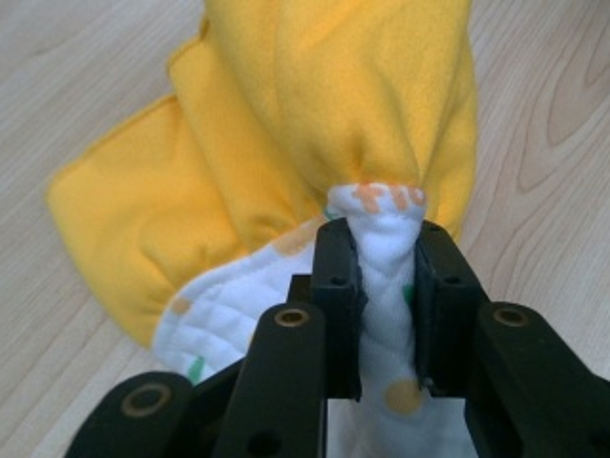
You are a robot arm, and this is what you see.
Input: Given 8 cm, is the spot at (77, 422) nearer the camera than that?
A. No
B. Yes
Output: A
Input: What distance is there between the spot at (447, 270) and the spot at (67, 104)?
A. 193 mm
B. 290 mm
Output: A
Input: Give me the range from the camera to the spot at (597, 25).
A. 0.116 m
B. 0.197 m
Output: B
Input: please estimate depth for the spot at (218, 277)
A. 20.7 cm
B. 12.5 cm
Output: B
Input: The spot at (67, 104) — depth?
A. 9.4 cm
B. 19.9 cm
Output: B
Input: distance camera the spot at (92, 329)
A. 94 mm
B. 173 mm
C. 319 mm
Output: B
